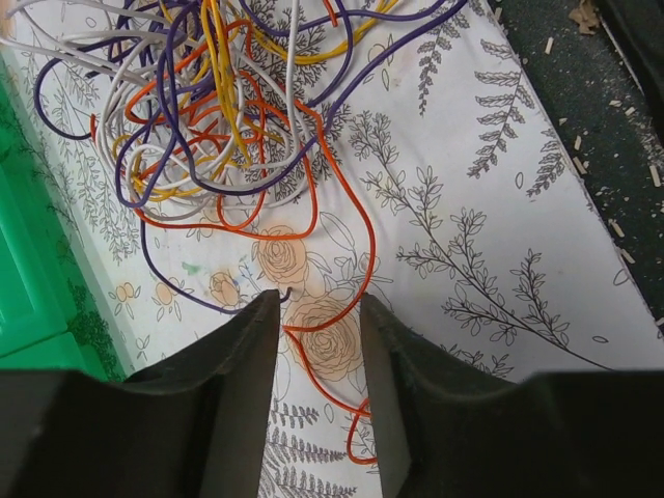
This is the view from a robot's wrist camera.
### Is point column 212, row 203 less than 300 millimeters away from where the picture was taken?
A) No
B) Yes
B)

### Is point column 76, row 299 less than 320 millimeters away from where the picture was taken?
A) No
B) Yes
B)

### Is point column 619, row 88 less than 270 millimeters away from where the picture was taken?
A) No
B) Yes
B)

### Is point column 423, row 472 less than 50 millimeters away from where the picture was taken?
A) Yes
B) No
B)

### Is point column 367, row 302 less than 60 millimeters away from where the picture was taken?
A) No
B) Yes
A)

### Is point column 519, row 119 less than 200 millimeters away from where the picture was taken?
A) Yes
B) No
A)

